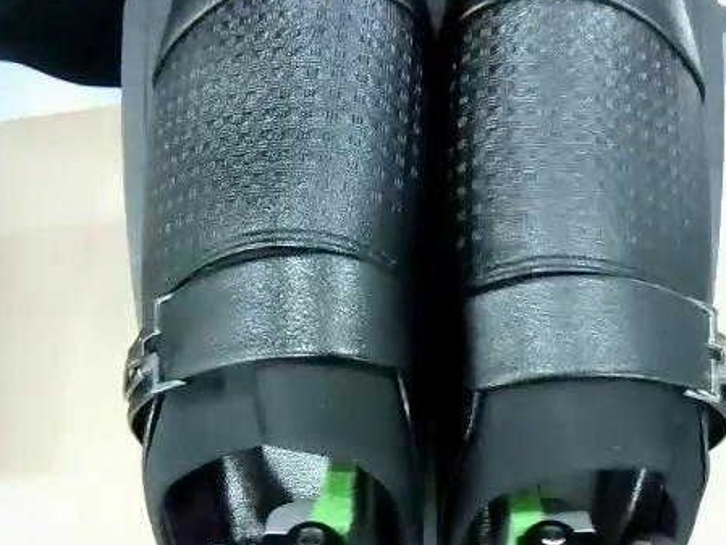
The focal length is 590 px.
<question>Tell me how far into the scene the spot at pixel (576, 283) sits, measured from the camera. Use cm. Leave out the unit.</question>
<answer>10</answer>
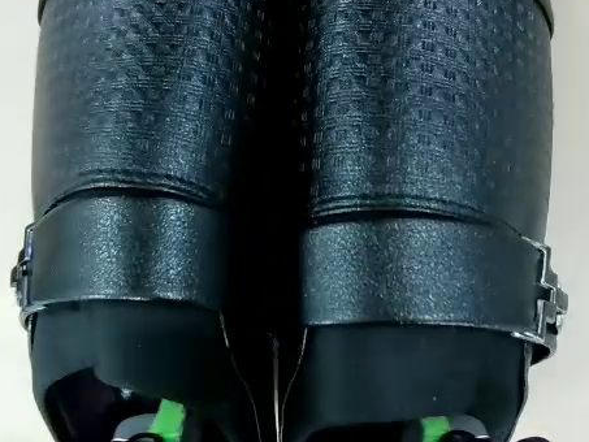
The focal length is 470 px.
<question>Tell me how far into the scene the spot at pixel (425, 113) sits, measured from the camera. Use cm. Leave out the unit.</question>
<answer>10</answer>
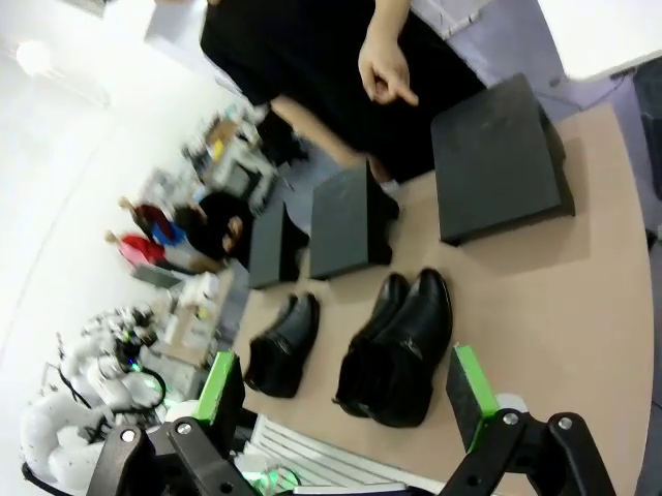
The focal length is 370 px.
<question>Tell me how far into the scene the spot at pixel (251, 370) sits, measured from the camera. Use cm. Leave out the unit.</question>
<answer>85</answer>
